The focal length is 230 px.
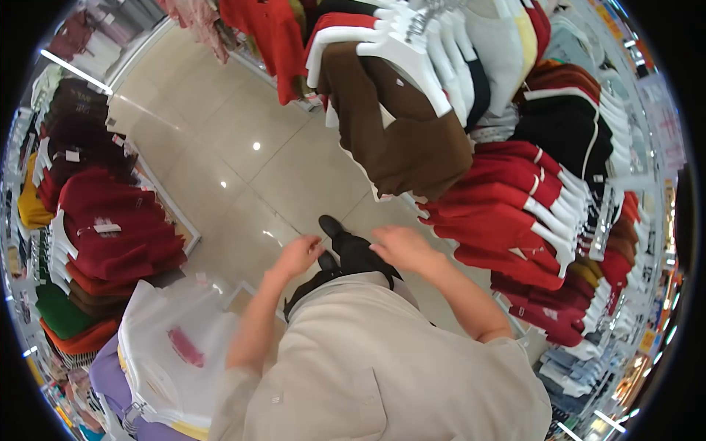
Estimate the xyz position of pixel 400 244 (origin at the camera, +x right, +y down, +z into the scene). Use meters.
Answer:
(0.089, 0.045, 0.418)

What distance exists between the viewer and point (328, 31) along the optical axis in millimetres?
352

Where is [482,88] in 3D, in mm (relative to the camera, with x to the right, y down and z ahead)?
(299, -301, 393)

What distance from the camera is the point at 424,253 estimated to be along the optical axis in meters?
0.398

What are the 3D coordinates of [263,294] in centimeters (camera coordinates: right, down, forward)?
(-16.6, 13.7, 38.3)

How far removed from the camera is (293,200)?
4.713ft

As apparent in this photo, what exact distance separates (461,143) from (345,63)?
11.46 inches

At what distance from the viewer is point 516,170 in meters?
0.373

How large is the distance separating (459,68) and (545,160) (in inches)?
11.44

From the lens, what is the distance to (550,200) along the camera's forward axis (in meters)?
0.368

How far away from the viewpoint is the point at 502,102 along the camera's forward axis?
1.318ft

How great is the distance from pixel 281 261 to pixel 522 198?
543 millimetres

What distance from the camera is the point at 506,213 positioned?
437mm

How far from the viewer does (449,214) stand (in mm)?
620

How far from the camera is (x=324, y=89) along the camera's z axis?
21.22 inches
